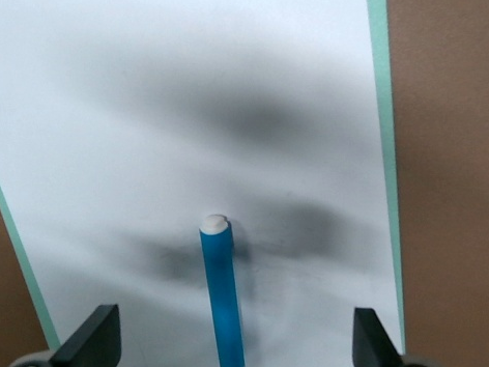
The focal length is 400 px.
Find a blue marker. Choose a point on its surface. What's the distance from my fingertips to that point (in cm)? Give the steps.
Where the fingertips would meet: at (240, 318), depth ~ 16.4 cm
Blue marker: at (217, 240), depth ~ 21.4 cm
Forward = object depth - fingertip depth = 21.4 - 16.4 = 5.0 cm
Right of the fingertips ~ -1.6 cm
Down from the fingertips ~ -2.4 cm
Total distance = sqrt(forward**2 + right**2 + down**2) = sqrt(5.0**2 + (-1.6)**2 + (-2.4)**2) = 5.8 cm
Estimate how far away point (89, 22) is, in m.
0.197
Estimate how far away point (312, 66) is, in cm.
20.0
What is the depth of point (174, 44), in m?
0.199
